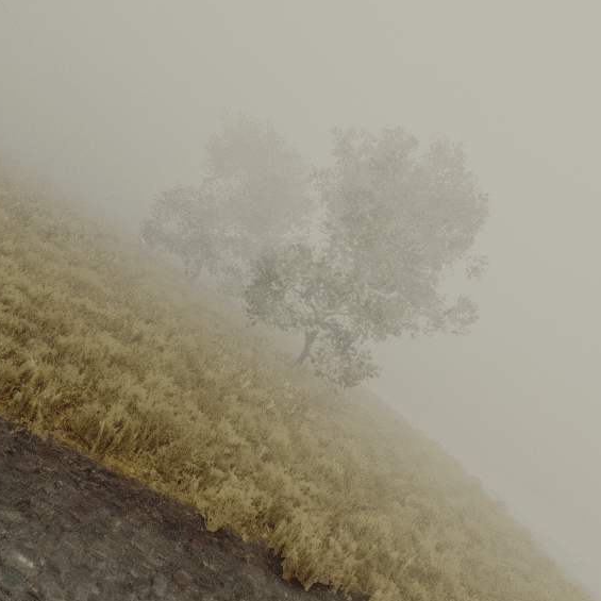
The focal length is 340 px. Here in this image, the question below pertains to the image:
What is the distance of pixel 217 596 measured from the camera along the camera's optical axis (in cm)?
362

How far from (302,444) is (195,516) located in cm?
369

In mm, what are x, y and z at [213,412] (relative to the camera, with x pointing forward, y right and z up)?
(6955, -1724, -2205)

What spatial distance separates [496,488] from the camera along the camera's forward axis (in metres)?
26.2

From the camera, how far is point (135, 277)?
15.5 m

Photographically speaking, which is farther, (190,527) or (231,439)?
(231,439)

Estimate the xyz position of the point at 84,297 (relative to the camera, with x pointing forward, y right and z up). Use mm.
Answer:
(7491, -4647, 92)

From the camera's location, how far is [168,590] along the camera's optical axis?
3386 mm

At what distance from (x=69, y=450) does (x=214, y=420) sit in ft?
8.05

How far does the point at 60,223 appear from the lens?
15.5 meters

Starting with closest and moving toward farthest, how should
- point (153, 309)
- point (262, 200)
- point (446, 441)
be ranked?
point (153, 309) → point (262, 200) → point (446, 441)

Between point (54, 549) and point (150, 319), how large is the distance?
7.86m

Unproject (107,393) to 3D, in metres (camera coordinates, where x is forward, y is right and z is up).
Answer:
(5.14, -2.81, -1.34)

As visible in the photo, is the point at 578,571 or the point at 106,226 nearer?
the point at 578,571

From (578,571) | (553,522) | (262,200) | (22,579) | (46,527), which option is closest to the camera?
(22,579)

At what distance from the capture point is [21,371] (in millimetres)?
4361

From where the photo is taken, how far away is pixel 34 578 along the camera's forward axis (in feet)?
9.32

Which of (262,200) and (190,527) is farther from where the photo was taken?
(262,200)

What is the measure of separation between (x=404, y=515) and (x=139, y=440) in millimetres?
6048

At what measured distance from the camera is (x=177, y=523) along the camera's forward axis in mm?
4144

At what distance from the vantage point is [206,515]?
14.9ft

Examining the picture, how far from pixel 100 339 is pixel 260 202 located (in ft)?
66.7
